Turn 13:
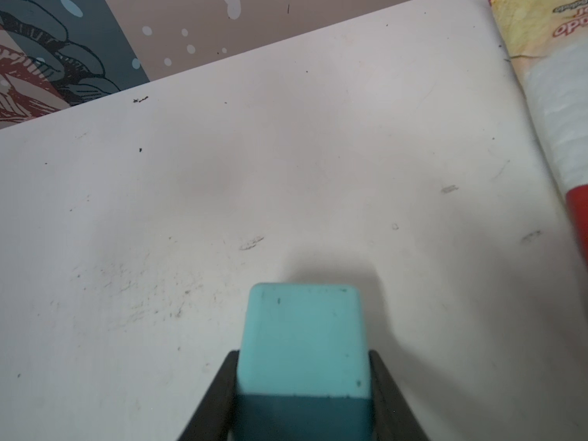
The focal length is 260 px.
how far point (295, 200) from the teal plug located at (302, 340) Approx. 0.079 m.
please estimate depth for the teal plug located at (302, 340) Approx. 0.081 m.
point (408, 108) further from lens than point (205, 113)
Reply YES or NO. NO.
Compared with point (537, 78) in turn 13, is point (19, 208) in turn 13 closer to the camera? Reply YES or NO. NO.
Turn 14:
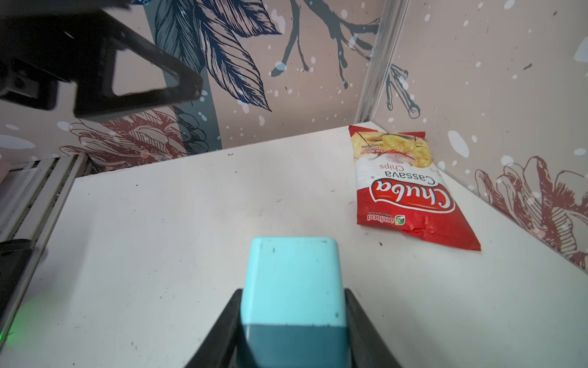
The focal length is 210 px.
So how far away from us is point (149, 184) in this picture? Approx. 0.381 m.
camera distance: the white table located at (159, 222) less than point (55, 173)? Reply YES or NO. YES.
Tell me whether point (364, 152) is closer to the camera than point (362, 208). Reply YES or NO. NO.
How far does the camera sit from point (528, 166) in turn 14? Approx. 0.372 m.
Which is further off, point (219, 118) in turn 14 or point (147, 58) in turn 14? Point (219, 118) in turn 14.
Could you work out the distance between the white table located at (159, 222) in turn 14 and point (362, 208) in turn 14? Approx. 0.323 m.
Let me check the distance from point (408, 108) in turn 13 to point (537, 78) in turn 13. Approx. 0.067 m.
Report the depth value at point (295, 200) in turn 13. Approx. 0.146 m.
